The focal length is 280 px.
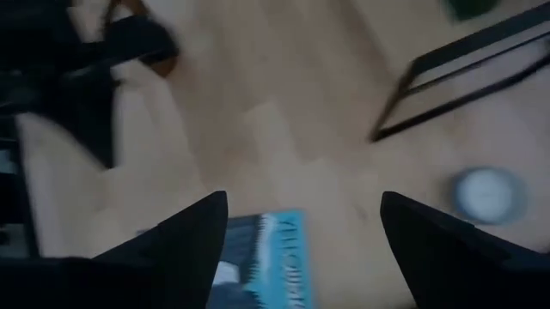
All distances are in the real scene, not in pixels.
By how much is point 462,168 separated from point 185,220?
343mm

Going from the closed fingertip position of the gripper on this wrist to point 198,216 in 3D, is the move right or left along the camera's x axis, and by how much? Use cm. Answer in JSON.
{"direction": "left", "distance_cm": 3.3}

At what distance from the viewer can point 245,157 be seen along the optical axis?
0.363 metres

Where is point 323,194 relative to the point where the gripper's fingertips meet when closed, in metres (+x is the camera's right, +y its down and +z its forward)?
(0.045, 0.028, 0.230)

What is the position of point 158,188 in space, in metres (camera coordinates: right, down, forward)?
(-0.160, 0.043, 0.371)

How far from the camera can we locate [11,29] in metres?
0.176

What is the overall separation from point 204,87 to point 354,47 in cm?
21.4

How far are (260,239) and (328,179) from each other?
109 millimetres

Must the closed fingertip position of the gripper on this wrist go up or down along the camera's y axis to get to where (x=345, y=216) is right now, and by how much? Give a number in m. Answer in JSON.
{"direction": "down", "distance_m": 0.053}

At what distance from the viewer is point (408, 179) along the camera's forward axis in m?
0.328

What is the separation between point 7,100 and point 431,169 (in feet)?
1.333

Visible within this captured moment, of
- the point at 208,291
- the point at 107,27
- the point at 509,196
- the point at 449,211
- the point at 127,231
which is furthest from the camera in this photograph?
the point at 127,231

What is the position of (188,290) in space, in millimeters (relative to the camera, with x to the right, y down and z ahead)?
(-23, 35, 72)

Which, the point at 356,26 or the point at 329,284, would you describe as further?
the point at 356,26

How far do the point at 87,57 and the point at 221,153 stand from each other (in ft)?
0.610

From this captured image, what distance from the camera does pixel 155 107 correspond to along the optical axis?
1.305 ft

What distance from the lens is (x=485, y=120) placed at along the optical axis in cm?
33.0

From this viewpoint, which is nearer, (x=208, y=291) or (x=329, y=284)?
(x=208, y=291)

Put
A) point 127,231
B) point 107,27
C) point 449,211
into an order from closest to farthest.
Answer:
point 107,27, point 449,211, point 127,231

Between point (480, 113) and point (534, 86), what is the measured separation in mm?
71

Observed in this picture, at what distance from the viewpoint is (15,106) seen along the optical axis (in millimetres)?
207

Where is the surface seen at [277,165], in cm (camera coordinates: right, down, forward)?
(-0.1, 1.2, 35.5)

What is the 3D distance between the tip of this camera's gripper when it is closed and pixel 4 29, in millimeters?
214

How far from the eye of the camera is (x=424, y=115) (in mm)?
342

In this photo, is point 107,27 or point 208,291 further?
point 107,27

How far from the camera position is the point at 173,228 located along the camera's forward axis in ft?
0.237

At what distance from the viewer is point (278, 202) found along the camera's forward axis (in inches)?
13.55
